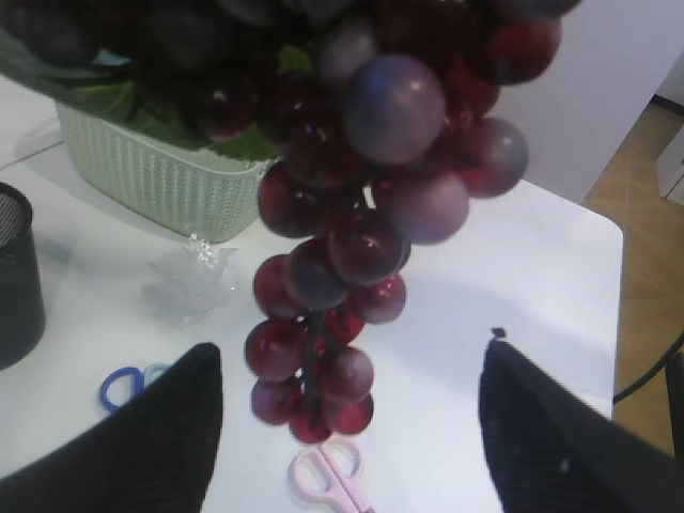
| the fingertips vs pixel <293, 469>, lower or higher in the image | higher |
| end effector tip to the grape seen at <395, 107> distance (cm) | 6.2 |
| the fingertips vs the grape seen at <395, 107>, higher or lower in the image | lower |
